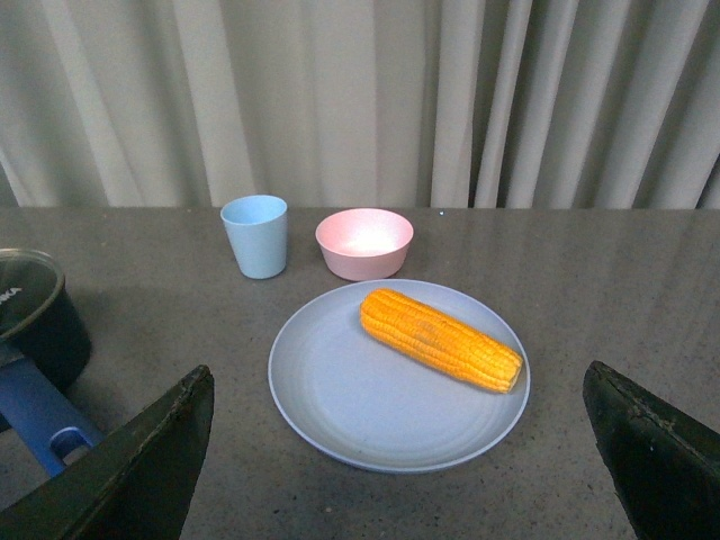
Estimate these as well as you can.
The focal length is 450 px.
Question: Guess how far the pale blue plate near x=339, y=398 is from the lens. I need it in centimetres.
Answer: 38.6cm

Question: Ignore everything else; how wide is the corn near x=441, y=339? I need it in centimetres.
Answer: 4.9cm

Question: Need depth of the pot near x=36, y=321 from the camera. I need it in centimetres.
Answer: 36.6cm

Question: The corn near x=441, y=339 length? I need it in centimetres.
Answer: 15.5cm

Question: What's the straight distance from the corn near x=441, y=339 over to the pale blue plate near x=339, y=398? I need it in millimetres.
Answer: 102mm

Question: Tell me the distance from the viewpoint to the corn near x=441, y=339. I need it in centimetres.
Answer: 38.8cm

